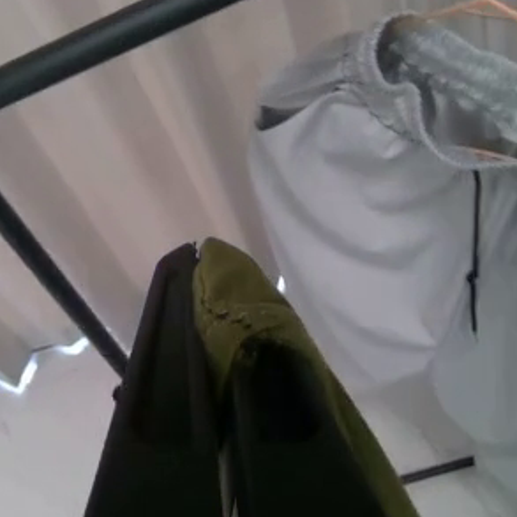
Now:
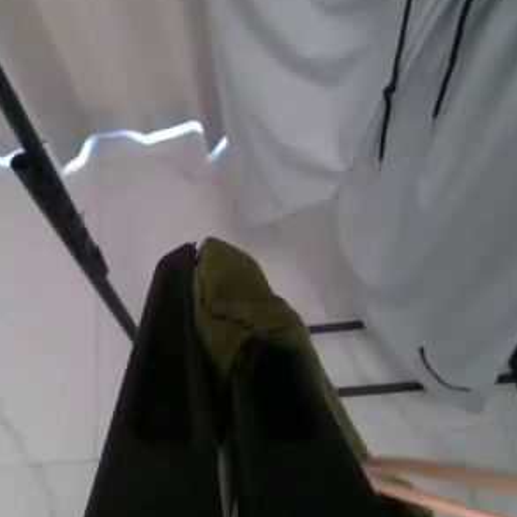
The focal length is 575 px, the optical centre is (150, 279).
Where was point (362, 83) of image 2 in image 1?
[436, 267]
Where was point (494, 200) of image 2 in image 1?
out of view
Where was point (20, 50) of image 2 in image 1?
[75, 250]
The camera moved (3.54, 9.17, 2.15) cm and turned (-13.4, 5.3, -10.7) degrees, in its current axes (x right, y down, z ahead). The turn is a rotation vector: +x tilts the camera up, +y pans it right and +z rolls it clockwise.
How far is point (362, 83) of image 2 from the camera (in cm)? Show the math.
Same point in image 1: (436, 267)
Lens distortion: small
With the camera's turn undone = (436, 267) rotated by (13.4, -5.3, 10.7) degrees = (388, 182)
Parallax in y = 182 - 83 = 99 px
Pixels from centre = 182 - 279 = -97 px
Depth = (focal length · move down - pixels from centre · move ahead) / parallax = (575 · 9.17 - (-97) · 2.15) / 99 = (5272.75 - (-208.55)) / 99 = 5481.3 / 99 = 55.4 cm
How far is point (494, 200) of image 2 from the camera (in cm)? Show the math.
Same point in image 1: out of view, so can't triangulate
Depth by eye ≈ 51.0 cm
